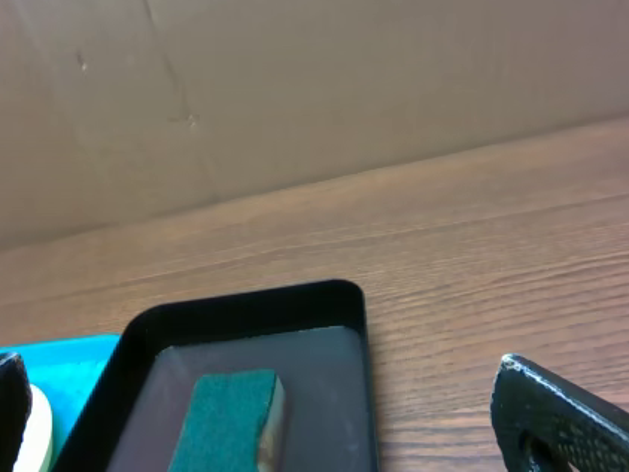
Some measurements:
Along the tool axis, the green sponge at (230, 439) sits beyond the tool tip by 11.9 cm.
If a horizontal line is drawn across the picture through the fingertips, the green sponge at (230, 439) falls below it.
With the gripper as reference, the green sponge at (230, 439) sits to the left.
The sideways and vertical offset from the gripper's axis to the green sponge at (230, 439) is 1.6 cm left and 16.3 cm down.
